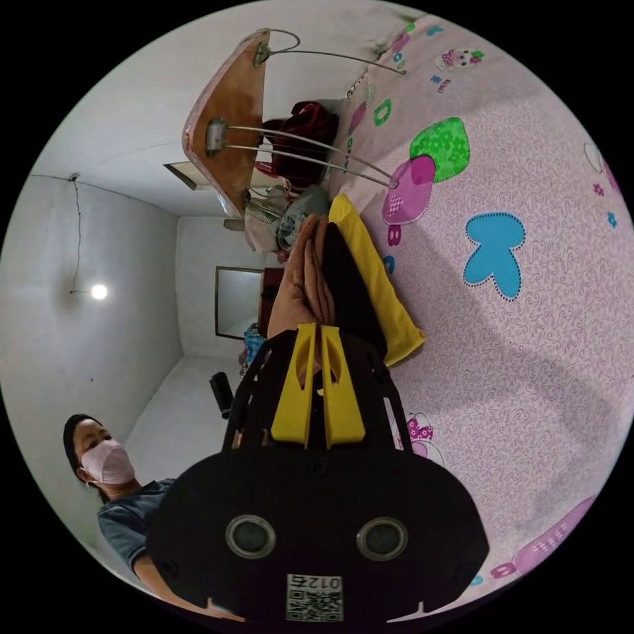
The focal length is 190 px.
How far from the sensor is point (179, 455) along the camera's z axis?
226.4cm

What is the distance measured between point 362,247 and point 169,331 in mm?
5746

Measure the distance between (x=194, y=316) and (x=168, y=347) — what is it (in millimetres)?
1212

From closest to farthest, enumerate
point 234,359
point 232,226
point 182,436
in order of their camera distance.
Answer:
point 182,436
point 232,226
point 234,359

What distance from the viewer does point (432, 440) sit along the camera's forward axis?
0.768 ft

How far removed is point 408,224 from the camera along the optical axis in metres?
0.311

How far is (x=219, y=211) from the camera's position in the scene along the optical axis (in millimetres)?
3591

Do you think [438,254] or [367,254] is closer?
[438,254]

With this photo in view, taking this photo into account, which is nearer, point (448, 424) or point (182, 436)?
point (448, 424)

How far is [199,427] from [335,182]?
4265mm

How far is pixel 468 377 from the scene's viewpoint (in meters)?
0.199

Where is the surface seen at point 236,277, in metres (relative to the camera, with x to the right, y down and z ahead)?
(-2.139, -1.279, 4.674)

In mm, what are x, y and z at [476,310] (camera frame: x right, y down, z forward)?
(214, -19, 194)

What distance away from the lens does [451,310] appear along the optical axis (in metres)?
0.235

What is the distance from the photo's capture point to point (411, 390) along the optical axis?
0.983 ft

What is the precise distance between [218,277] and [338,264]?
520.8 centimetres

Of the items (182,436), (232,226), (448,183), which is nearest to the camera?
(448,183)

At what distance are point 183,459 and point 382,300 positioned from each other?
3913 mm

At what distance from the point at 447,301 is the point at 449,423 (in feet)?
0.606

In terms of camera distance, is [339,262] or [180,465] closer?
[339,262]

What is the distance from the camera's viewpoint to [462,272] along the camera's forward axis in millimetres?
214

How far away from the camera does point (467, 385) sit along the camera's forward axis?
198 mm

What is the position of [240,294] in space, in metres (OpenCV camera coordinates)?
(-2.076, -0.816, 4.859)
